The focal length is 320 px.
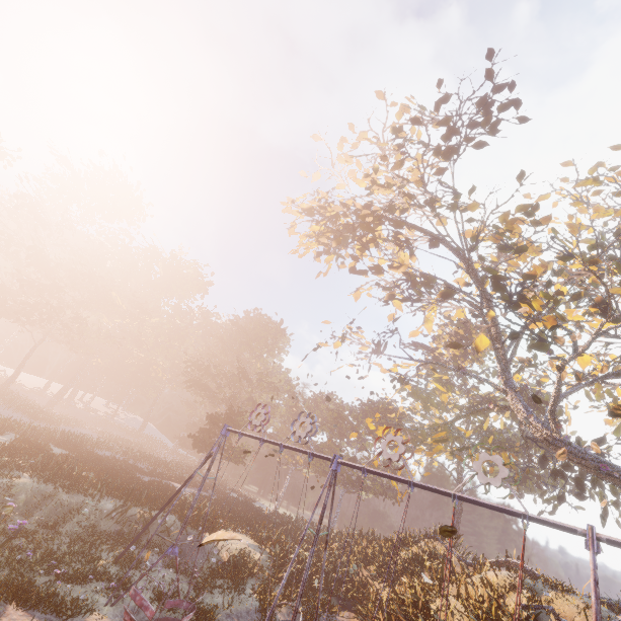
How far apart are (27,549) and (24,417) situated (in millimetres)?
37144

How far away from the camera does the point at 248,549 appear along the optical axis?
62.7 feet

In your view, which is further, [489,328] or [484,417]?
[484,417]

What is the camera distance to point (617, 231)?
56.8 feet

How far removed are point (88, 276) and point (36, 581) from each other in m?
48.7

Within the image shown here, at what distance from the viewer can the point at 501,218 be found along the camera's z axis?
1581 centimetres

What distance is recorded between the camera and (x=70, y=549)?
12673mm

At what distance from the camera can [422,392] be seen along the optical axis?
1538 inches

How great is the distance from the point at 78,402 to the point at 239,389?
5227 centimetres

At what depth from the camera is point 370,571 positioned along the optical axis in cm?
1978

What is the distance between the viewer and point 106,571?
38.7 ft

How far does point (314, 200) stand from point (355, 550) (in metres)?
25.0

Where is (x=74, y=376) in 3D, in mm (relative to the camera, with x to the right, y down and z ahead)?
(-41356, 11474, 57960)

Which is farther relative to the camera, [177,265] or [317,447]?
[177,265]

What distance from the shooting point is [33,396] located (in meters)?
60.4

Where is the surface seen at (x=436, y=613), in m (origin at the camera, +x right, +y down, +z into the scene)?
(4.71, 11.27, 12.18)

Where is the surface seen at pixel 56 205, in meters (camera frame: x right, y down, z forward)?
(-43.59, -18.20, 56.29)

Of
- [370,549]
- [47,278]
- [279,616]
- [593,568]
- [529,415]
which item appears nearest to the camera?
[593,568]

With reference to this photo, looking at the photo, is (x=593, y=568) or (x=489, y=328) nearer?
(x=593, y=568)

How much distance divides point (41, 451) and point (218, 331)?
51.9 metres

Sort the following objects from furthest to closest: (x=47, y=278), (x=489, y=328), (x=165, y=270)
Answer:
(x=165, y=270) → (x=47, y=278) → (x=489, y=328)

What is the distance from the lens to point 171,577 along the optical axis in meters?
14.0

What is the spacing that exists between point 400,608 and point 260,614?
19.8 ft
